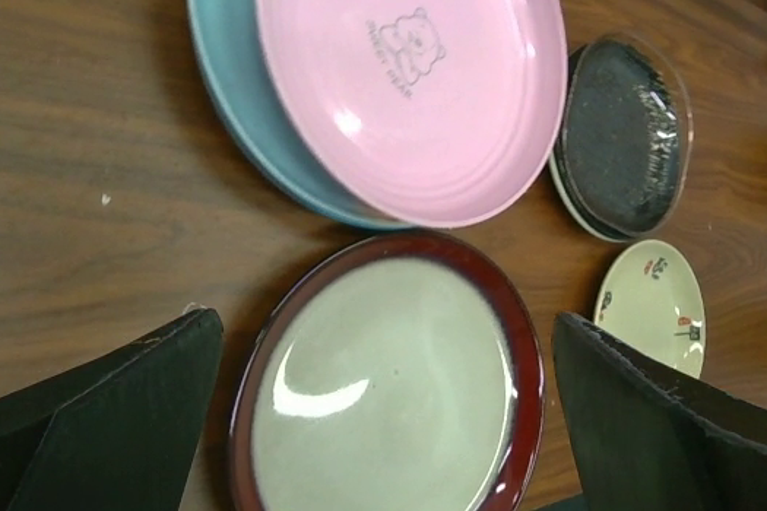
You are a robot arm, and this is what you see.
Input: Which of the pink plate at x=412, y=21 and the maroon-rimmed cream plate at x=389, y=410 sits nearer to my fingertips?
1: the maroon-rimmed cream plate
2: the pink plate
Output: 1
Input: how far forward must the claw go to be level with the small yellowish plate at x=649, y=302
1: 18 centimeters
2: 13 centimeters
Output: 1
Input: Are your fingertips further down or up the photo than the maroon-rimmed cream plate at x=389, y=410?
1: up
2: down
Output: 1
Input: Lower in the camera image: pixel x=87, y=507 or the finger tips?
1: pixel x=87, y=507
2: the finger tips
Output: 1
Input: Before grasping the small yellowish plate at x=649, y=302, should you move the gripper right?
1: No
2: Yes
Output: 2
